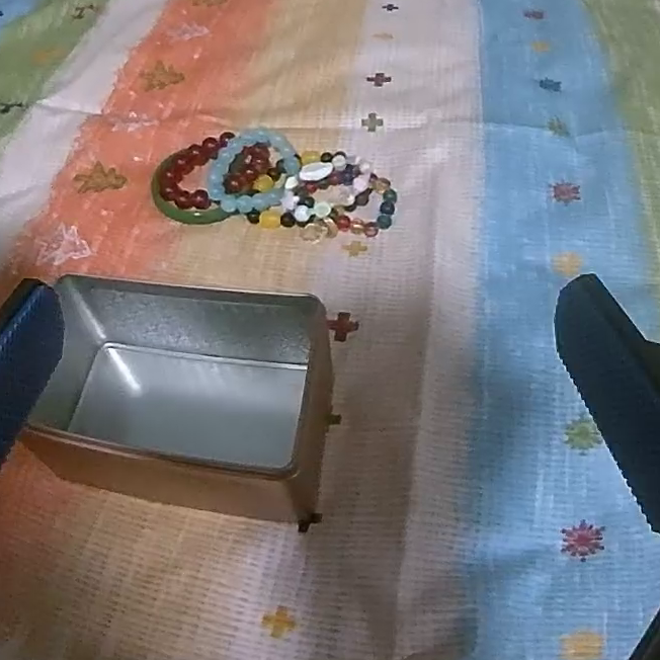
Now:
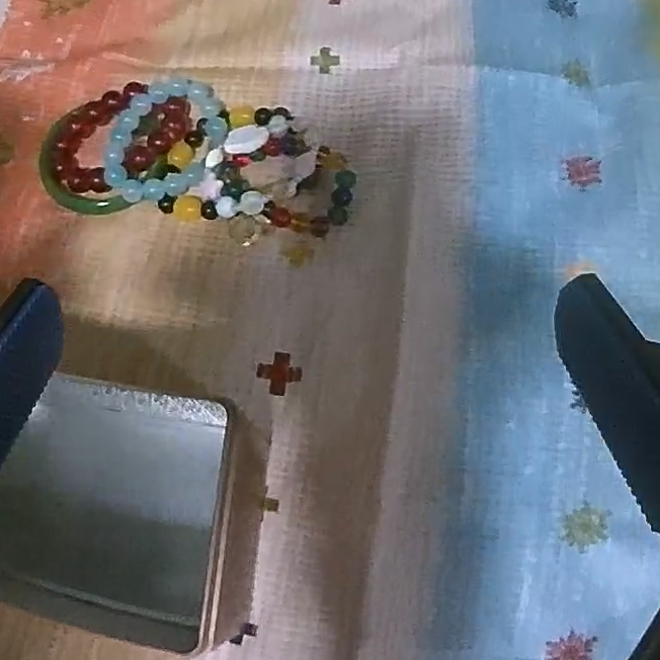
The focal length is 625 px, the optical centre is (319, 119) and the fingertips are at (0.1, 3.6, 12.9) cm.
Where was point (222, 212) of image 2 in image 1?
[298, 217]
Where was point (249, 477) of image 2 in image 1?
[322, 395]
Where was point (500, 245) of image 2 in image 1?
[503, 240]
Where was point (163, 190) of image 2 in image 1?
[251, 205]
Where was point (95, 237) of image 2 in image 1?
[195, 239]
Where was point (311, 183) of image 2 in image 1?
[364, 199]
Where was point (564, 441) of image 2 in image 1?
[560, 369]
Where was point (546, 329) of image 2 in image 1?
[540, 294]
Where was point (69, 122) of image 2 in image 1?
[175, 160]
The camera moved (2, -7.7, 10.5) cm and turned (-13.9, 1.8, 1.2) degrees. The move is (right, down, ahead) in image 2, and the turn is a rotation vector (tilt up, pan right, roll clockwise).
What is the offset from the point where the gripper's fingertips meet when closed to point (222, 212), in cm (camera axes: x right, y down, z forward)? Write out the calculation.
Same point in image 1: (298, 217)
Lens distortion: small
Corrected for the turn = (298, 217) rotated by (13.9, -1.8, -1.2) degrees = (279, 65)
Shift in y = 65 - 212 = -147 px
Pixels from centre = 65 - 119 = -54 px
Depth = (focal length * move down - pixels from centre * move ahead) / shift = (625 * (-7.7) - (-54) * 10.5) / (-147) = (-4812.5 - (-567)) / (-147) = -4245.5 / (-147) = 28.9 cm
Right of the camera = (x - centre x) * depth / focal length = (222 - 319) * 28.9 / 625 = -4.5 cm
Down from the camera = (y - centre y) * depth / focal length = (212 - 119) * 28.9 / 625 = 4.3 cm
Offset = (right, down, depth) - fingertips = (-4.5, 4.3, 28.9) - (0.1, 3.6, 12.9) = (-4.6, 0.7, 16.0) cm
Between the fingers? no
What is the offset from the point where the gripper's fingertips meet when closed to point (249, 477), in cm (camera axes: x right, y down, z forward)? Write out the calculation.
Same point in image 1: (322, 395)
Lens distortion: too large to triangulate
Estimated depth ~ 19.7 cm
Right of the camera ~ -2.5 cm
Down from the camera ~ 12.9 cm
Offset = (right, down, depth) - fingertips = (-2.5, 12.9, 19.7) - (0.1, 3.6, 12.9) = (-2.6, 9.3, 6.8) cm
Between the fingers? no
